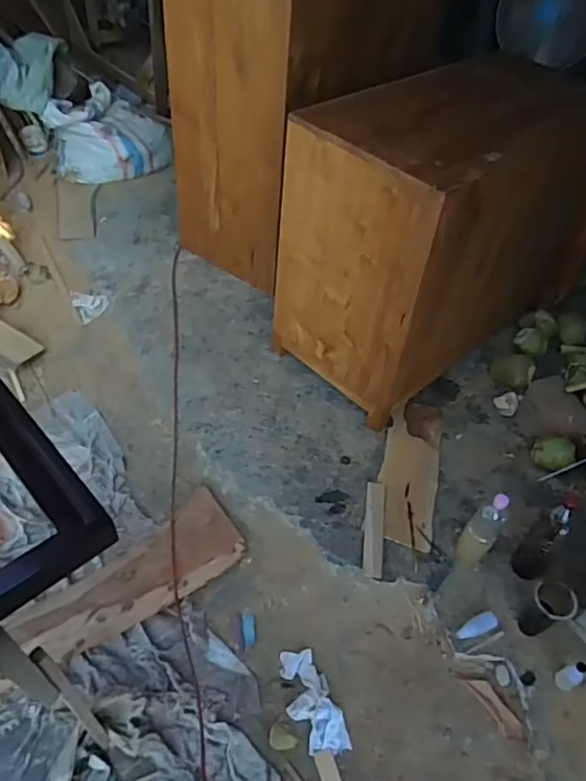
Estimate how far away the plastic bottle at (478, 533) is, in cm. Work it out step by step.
Endpoints: (506, 494), (460, 564)
Actual span: about 21.2 cm
Apparent span = sqrt((506 - 460)^2 + (564 - 494)^2) = 84 px
Focal length: about 590 px
Depth = focal length * actual span / apparent span = 590 * 21.2 / 84 = 148.9 cm
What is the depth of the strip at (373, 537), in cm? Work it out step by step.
Endpoints: (374, 482), (371, 578)
Actual span: about 26.3 cm
Apparent span = sqrt((374 - 371)^2 + (578 - 482)^2) = 96 px
Depth = focal length * actual span / apparent span = 590 * 26.3 / 96 = 161.6 cm
